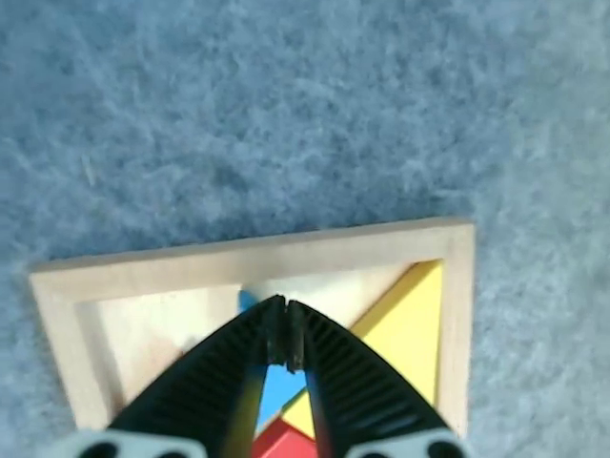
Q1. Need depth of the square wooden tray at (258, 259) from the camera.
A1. That's 11.7 cm.

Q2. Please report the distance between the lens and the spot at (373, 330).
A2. Around 12.8 cm.

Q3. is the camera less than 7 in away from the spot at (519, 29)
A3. Yes.

